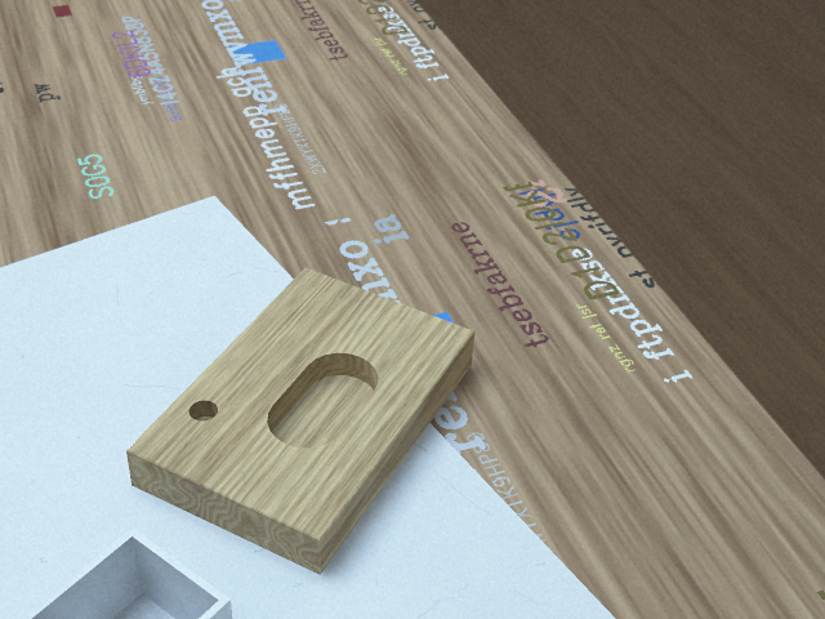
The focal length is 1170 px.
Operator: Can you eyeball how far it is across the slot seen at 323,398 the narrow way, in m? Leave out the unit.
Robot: 0.03
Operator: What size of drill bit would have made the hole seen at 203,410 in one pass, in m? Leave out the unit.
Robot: 0.01
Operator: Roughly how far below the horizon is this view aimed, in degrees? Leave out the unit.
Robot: 41
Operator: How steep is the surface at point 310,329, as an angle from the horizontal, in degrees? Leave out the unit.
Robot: 0
